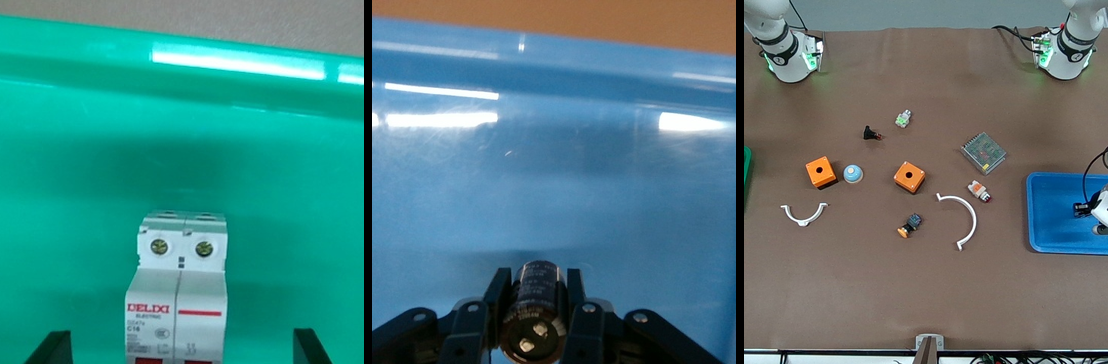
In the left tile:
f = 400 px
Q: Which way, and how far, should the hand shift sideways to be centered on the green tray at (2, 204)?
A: left 9.3 cm
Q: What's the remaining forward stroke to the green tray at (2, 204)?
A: 4.2 cm
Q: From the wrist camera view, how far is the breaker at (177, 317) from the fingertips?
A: 2.5 cm
